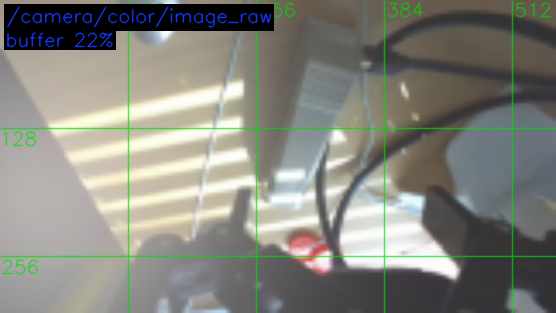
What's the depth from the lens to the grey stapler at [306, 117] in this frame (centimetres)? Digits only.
19.9
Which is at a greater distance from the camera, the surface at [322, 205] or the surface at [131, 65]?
surface at [322, 205]
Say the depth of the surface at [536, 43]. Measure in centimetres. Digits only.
22.7
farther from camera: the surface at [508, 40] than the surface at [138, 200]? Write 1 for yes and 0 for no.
0
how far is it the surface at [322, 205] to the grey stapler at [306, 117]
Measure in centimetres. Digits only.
10.2
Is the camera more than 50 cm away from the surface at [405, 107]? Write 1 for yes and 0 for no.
0
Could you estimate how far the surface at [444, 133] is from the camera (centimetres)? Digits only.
26.1
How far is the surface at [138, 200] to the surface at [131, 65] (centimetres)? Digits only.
12.3
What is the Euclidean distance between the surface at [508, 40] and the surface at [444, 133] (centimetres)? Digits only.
7.7
